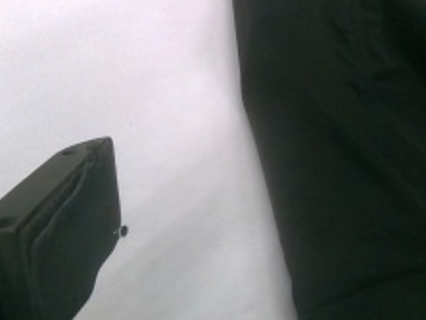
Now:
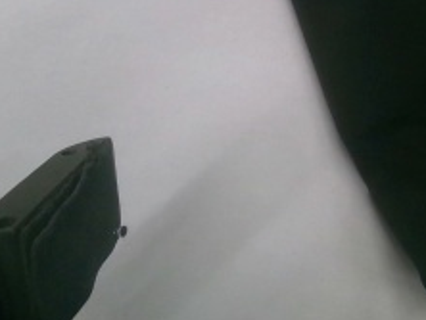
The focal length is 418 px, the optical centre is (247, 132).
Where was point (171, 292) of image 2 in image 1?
[289, 297]
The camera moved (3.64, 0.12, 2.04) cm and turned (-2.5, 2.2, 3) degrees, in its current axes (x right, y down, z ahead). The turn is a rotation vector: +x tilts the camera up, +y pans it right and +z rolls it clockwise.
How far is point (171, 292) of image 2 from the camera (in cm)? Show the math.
In image 1: (289, 297)
Lens distortion: small
Corrected for the turn = (289, 297) rotated by (2.5, -2.2, -3) degrees = (280, 274)
Disparity in x = 280 − 171 = 109 px
Pixels from centre = 280 − 247 = 33 px
Depth = (focal length × move right − pixels from centre × move ahead) / disparity = (418 × 3.64 − 33 × 2.04) / 109 = (1521.52 − 67.32) / 109 = 1454.2 / 109 = 13.3 cm
